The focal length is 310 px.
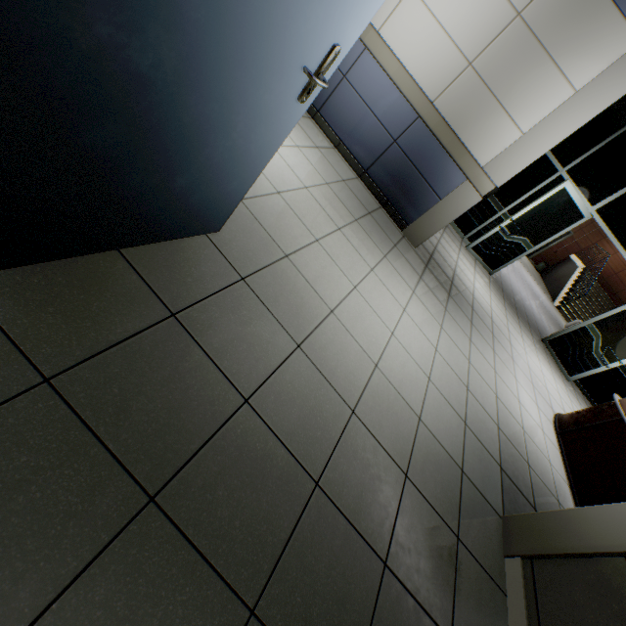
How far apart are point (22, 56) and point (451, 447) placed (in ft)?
9.18

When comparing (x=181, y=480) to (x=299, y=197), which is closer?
(x=181, y=480)

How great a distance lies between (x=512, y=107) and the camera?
130 inches

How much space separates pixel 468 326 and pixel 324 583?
3617 millimetres

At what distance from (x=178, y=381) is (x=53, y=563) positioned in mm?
594

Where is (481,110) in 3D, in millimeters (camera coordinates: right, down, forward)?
(1841, -2215, 3416)

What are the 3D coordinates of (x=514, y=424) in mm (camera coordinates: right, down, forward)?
(2203, 1216, 3430)

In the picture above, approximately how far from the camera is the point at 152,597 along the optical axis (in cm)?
89

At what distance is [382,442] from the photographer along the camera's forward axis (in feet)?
6.13

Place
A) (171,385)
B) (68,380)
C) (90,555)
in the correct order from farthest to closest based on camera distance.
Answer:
(171,385)
(68,380)
(90,555)

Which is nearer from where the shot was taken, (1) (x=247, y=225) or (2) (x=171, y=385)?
(2) (x=171, y=385)

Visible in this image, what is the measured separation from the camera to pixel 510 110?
332cm

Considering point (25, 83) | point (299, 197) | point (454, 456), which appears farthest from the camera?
point (299, 197)

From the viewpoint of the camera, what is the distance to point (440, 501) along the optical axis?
1.95m

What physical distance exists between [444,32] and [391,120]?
2.97 ft

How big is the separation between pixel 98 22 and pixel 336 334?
176cm

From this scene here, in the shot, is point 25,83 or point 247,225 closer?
point 25,83

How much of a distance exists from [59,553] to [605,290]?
23.0 meters

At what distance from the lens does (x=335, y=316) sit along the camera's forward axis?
7.23 feet

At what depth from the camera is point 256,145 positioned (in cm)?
132

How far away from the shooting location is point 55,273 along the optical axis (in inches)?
45.4

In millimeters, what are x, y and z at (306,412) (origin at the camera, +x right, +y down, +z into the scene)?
(-33, 508, 1603)

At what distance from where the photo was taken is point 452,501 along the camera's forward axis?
2.03 metres
